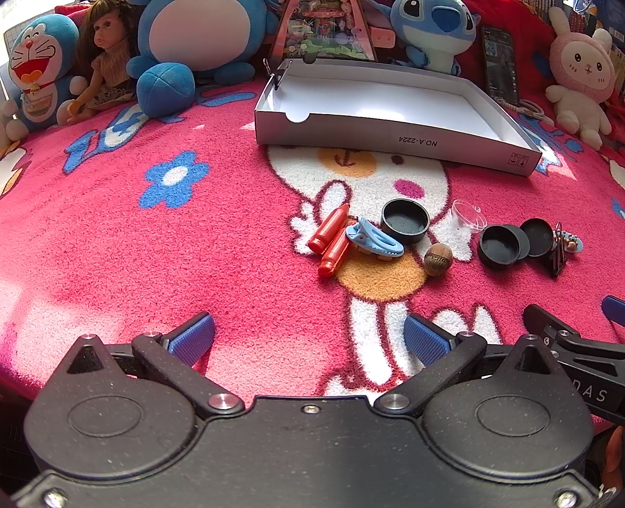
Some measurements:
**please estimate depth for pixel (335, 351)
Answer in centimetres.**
approx. 14 cm

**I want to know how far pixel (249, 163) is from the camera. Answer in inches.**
approx. 10 in

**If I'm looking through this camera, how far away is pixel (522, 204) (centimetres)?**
approx. 22 cm

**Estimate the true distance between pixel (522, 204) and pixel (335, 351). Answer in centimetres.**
approx. 23 cm

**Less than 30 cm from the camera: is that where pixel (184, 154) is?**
yes

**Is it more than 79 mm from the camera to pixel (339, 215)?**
yes

